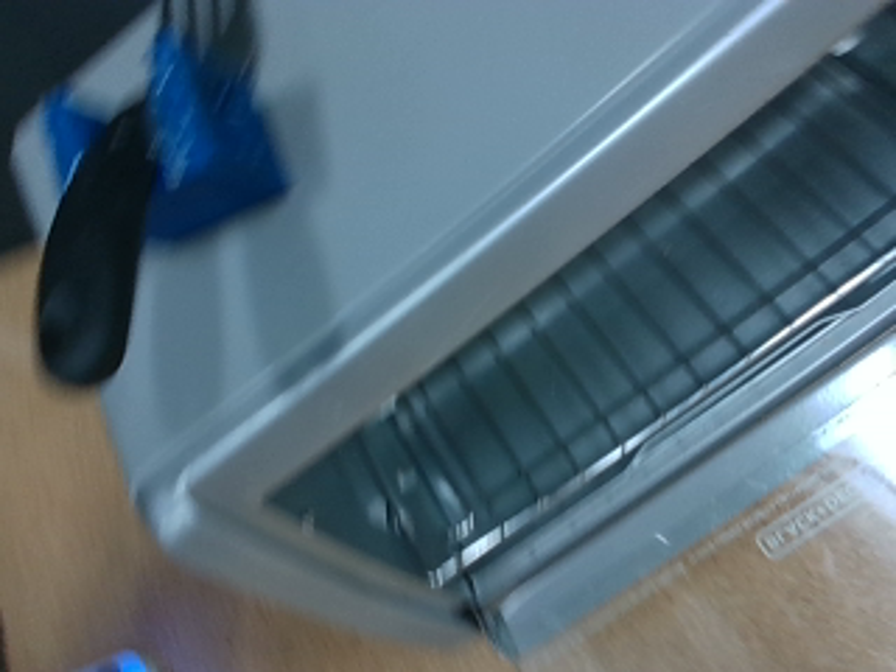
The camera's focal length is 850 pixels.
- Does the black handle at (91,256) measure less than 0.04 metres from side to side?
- yes
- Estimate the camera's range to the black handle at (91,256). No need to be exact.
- It's roughly 19 centimetres from the lens.
